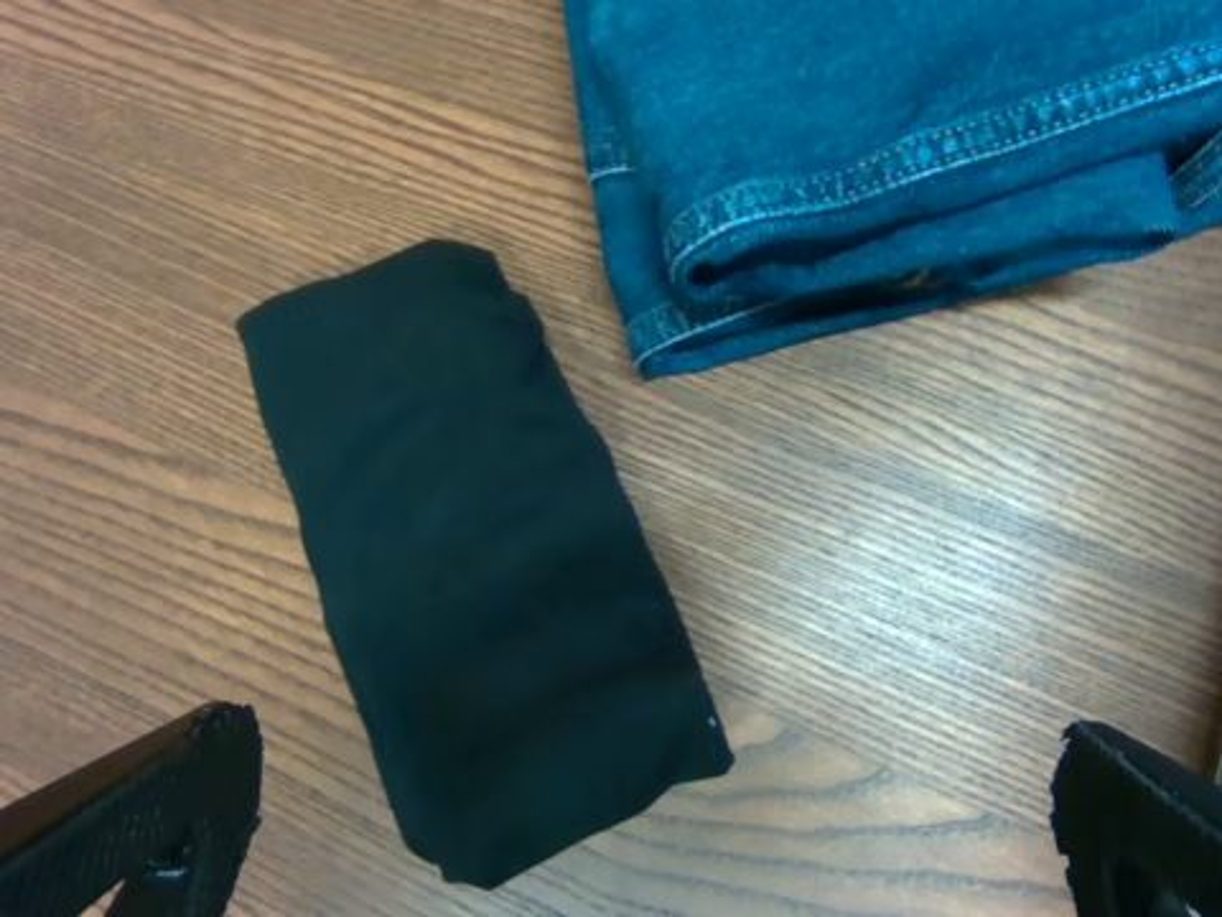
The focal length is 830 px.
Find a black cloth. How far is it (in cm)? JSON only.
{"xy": [507, 632], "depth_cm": 23.9}
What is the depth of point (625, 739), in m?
0.229
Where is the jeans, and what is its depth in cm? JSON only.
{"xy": [869, 156], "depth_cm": 21.7}
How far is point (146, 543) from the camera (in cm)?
29.0
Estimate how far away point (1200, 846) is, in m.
0.070
